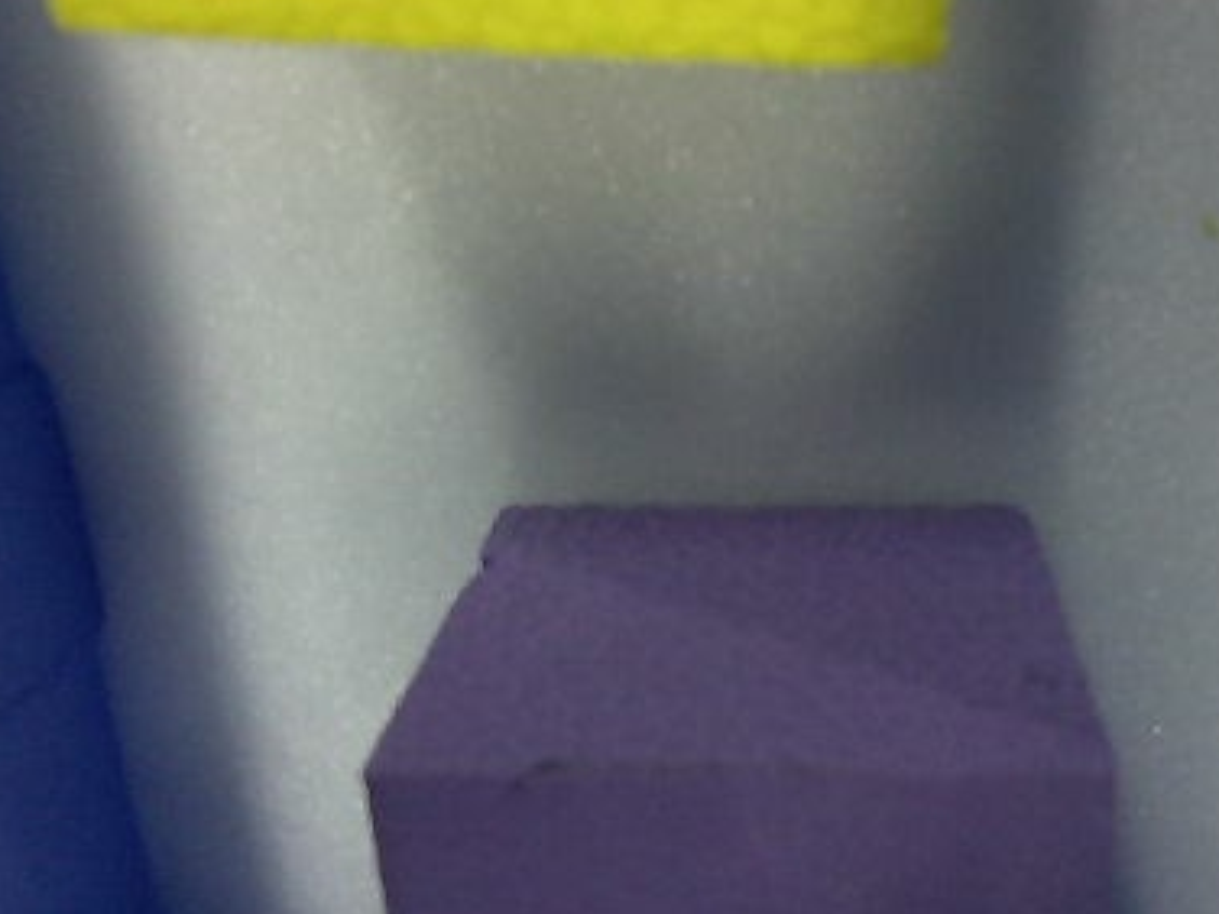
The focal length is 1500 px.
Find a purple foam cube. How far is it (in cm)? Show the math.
Position in the image: (750, 863)
Edges: (380, 870), (1113, 870)
Size in the image = 1113 − 380 = 733 px
True size ≈ 6.2 cm
Depth = focal length × true size / size in the image = 1500 × 6.2 / 733 = 12.7 cm
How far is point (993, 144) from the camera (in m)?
0.163
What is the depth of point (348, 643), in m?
0.184
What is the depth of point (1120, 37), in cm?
15.9
